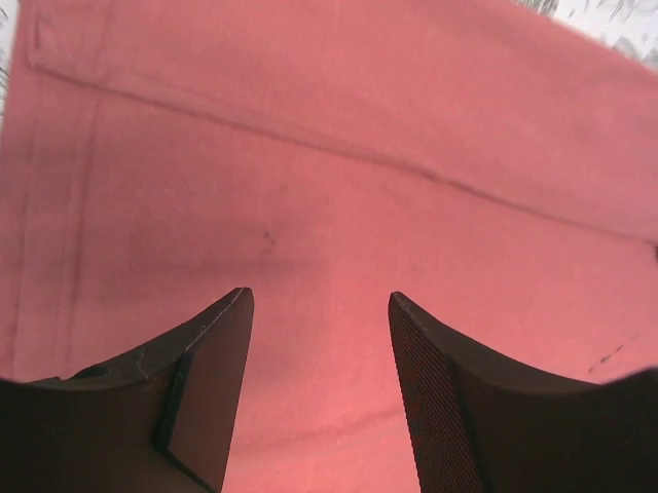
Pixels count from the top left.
Check which of the spot at (63, 20) and the spot at (385, 374) is farther from the camera. Answer in JSON. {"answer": "spot at (385, 374)"}
Estimate the camera's range to the spot at (395, 390). [cm] Answer in JSON. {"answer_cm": 24.5}
Do you think the spot at (248, 165) or the spot at (205, 376) is closer to the camera? Answer in JSON. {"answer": "spot at (205, 376)"}
